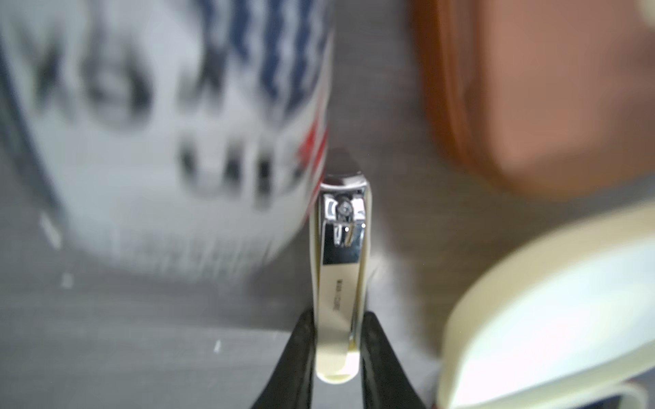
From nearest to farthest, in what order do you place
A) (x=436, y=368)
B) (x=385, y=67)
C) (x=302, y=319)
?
1. (x=385, y=67)
2. (x=302, y=319)
3. (x=436, y=368)

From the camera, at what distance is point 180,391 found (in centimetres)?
9.8

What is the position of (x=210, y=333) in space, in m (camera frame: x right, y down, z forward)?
(-0.048, 0.051, 0.091)

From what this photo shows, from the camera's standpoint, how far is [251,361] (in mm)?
98

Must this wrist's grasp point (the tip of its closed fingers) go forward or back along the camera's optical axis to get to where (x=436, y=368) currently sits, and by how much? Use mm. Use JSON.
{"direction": "forward", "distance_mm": 19}

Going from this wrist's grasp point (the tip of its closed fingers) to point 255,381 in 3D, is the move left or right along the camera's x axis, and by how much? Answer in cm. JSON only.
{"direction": "left", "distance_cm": 3.4}

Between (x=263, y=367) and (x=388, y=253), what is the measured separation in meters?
0.072

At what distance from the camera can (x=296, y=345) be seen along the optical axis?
7.4cm

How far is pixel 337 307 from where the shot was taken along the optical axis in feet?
0.274

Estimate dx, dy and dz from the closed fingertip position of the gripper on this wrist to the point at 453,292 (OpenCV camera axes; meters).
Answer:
(0.052, -0.012, 0.004)

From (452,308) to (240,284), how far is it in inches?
3.59

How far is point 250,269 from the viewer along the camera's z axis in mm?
84

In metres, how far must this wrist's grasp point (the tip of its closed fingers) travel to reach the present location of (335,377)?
0.021

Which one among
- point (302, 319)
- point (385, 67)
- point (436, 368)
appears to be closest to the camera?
point (385, 67)

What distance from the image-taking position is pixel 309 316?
0.291 feet

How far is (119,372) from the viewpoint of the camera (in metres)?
0.091

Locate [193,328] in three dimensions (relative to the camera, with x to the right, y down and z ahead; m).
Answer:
(-0.054, 0.048, 0.089)

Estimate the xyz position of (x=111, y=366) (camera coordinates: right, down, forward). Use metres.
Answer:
(-0.087, 0.062, 0.090)

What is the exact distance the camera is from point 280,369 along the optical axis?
65mm

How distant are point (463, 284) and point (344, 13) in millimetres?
104

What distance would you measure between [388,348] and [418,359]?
0.053 m

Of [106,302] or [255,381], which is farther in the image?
[255,381]

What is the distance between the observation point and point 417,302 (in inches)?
3.89

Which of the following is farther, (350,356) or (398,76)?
(350,356)

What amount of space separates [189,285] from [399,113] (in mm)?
91

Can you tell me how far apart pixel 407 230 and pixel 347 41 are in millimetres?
62
